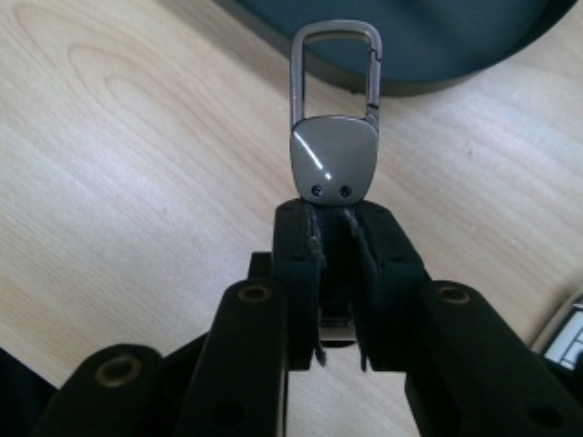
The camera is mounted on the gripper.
1. Can you tell if the black oval tray at pixel (421, 55) is more than 7 centimeters away from the camera?
(A) No
(B) Yes
(B)
2. Can you tell if the table at pixel (95, 164) is more than 25 centimeters away from the camera?
(A) Yes
(B) No
(B)
3. Can you tell if the spot at pixel (234, 159) is more than 8.6 centimeters away from the camera?
(A) No
(B) Yes
(B)
